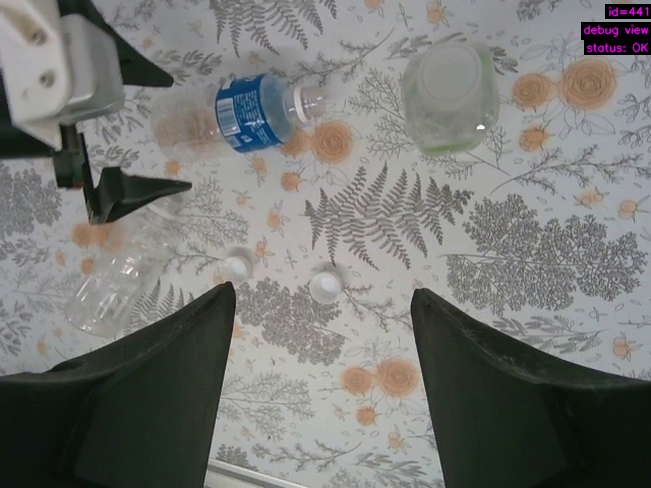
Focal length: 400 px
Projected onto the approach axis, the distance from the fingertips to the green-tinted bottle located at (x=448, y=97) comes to 10.4 centimetres.
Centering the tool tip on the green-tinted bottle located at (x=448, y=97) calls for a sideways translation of 6.2 centimetres right.
